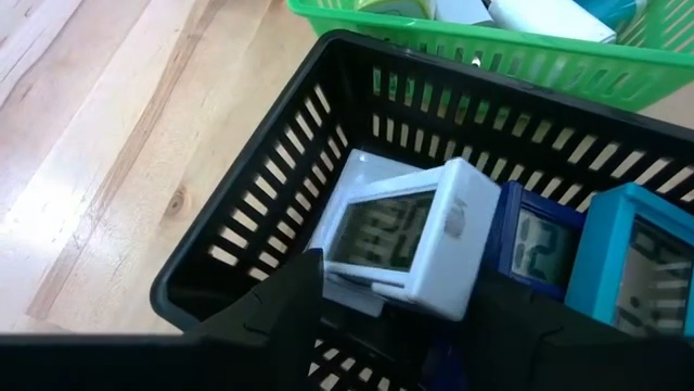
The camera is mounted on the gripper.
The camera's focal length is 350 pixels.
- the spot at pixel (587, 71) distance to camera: 123 millimetres.
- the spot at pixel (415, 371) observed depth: 125 millimetres.
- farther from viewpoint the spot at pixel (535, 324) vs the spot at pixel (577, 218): The spot at pixel (577, 218).
